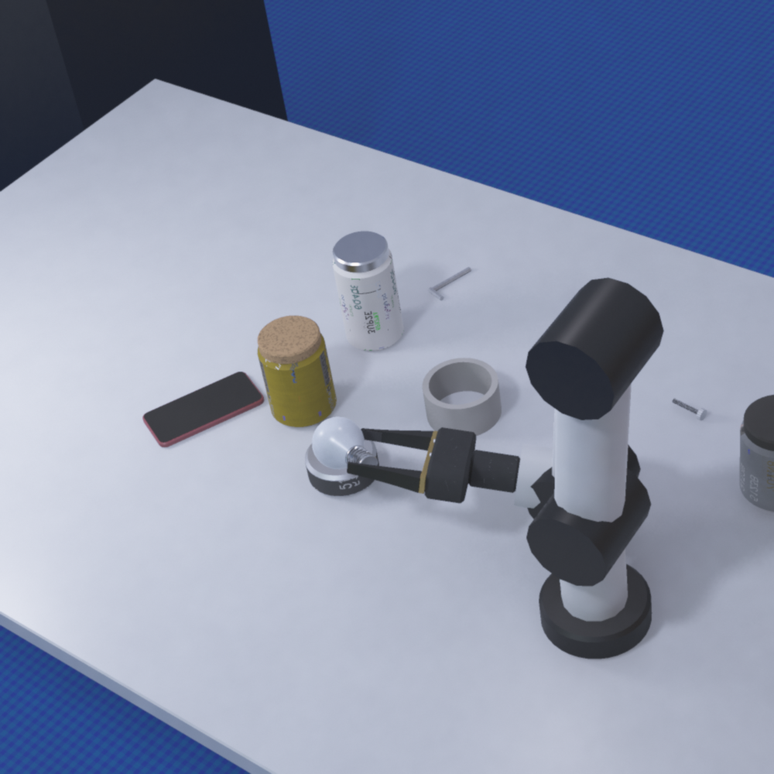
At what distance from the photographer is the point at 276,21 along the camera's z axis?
4.470 meters

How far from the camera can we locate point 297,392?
2.029 meters

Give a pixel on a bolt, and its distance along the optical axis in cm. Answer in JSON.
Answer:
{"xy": [699, 412], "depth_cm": 198.5}

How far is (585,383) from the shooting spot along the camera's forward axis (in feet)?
4.889

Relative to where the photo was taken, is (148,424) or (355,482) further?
(148,424)

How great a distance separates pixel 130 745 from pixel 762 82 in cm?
219.0

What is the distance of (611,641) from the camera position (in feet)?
5.676

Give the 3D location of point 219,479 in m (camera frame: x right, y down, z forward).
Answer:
(-0.201, 0.111, 2.025)

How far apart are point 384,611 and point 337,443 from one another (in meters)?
0.189

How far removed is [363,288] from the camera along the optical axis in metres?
2.088

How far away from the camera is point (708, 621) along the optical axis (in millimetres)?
1770

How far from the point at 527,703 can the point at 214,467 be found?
525 mm

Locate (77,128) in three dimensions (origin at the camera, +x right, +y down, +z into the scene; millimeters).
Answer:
(-526, -439, 2870)

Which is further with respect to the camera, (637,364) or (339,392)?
(339,392)

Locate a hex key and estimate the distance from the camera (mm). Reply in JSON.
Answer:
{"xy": [447, 282], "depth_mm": 2241}

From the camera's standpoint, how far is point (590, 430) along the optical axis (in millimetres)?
1555

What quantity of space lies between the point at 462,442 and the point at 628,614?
259 mm

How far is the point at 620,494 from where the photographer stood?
5.369 ft

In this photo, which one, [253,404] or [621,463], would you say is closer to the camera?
[621,463]
